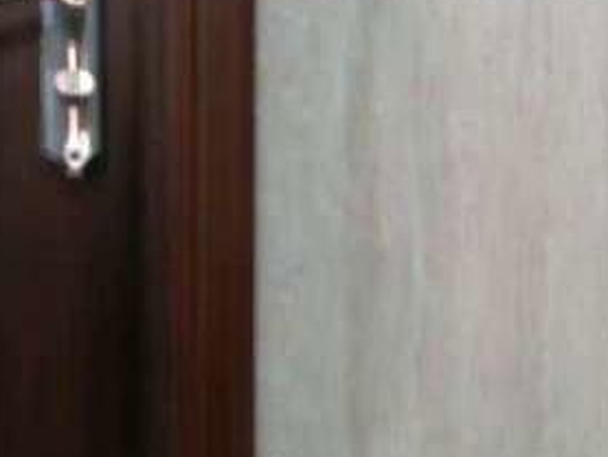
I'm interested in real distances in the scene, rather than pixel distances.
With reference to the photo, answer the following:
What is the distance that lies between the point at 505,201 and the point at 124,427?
0.36m

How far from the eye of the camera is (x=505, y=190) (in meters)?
0.62

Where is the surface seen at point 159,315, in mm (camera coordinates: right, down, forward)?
(-104, 48, 542)

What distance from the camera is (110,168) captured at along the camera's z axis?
0.63m

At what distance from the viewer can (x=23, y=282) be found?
0.62m

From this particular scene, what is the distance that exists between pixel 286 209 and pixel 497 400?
0.747ft

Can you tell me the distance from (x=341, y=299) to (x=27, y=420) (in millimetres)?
265

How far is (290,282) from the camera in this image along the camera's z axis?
0.57 metres

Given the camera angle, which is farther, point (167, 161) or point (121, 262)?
point (121, 262)

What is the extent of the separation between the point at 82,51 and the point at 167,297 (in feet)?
0.61

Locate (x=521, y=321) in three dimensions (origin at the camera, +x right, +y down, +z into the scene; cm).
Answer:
(19.6, 6.3, 62.2)

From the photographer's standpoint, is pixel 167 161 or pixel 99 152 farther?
pixel 99 152

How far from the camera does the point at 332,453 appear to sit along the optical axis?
1.887ft

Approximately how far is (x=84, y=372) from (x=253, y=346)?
0.17 m

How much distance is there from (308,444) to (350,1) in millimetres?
270

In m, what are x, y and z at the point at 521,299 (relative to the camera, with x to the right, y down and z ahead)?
(0.196, 0.048, 0.622)

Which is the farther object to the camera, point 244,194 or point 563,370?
point 563,370

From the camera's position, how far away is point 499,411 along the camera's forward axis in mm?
615

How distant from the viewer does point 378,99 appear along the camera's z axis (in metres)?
0.59

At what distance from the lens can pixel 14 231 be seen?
24.33 inches

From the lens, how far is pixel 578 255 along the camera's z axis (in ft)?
2.10
